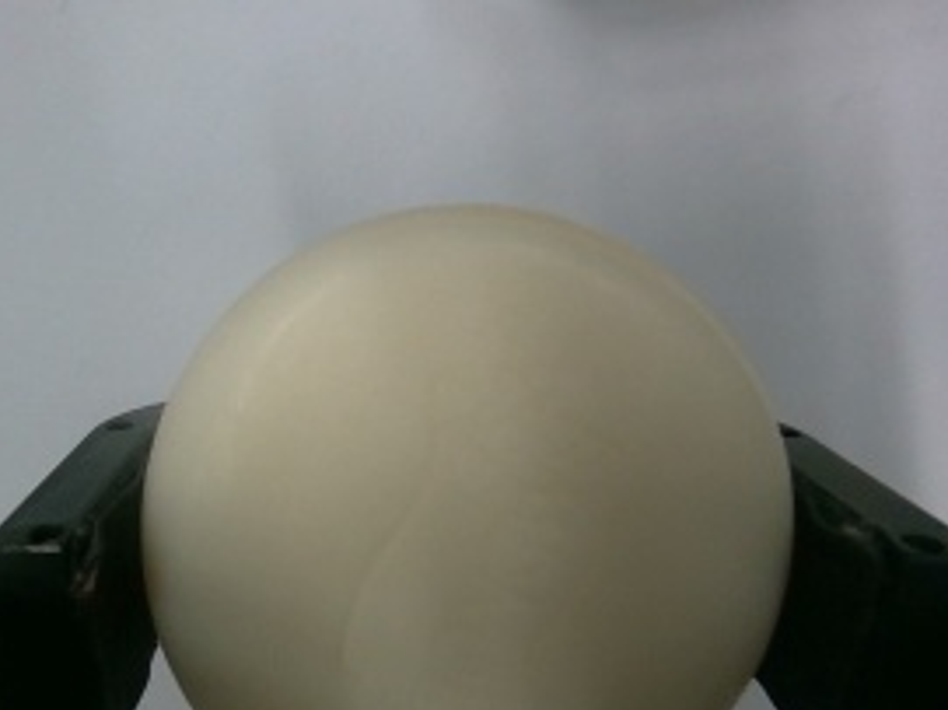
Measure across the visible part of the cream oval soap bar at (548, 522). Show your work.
Physical span ≈ 6.1 cm
Edges: (145, 522), (788, 522)
Span in pixels = 788 - 145 = 643 px
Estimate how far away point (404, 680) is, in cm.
6.6
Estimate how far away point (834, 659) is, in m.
0.071
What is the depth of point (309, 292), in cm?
6.7
